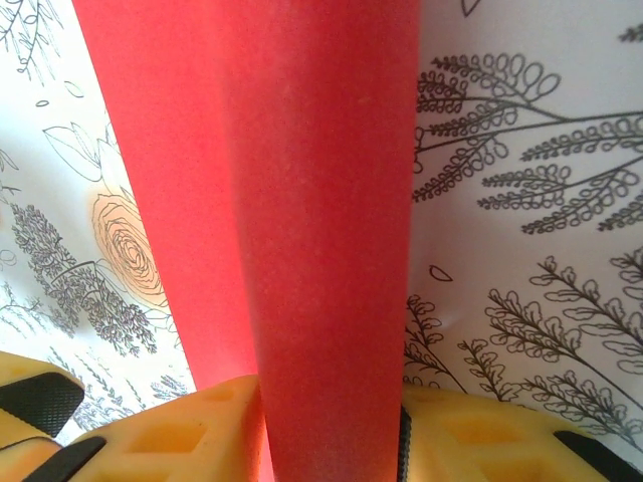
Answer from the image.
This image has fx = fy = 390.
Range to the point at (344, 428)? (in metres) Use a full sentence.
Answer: The estimated depth of the point at (344, 428) from the camera is 0.072 m.
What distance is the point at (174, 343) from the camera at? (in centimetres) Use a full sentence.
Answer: Relative to the camera, the point at (174, 343) sits at a depth of 13.3 cm.
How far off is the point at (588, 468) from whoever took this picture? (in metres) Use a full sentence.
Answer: In camera coordinates, the point at (588, 468) has a depth of 0.053 m.
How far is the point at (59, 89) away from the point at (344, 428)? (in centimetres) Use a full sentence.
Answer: Measured point to point, the point at (59, 89) and the point at (344, 428) are 11.0 cm apart.
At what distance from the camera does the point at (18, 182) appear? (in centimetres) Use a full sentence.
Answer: The depth of the point at (18, 182) is 14.2 cm.
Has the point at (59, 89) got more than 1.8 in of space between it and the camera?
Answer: Yep
